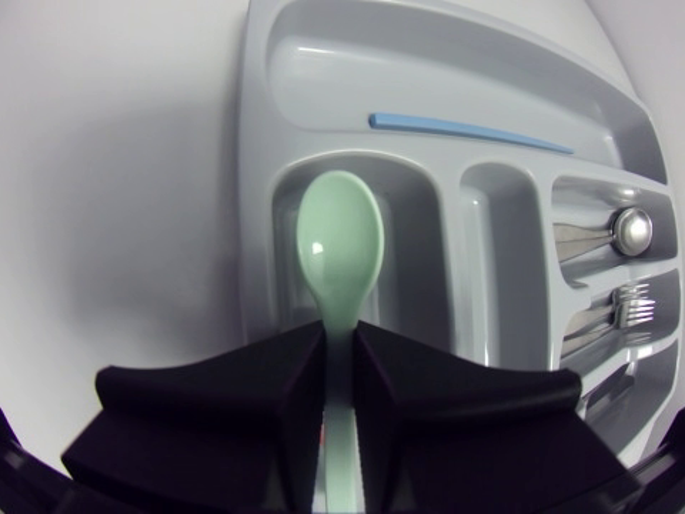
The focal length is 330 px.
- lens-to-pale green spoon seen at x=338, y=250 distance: 90 mm
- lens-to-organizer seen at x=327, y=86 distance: 140 mm
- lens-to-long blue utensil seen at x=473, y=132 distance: 162 mm
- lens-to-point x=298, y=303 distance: 119 mm
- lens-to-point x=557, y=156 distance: 123 mm
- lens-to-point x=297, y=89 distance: 136 mm
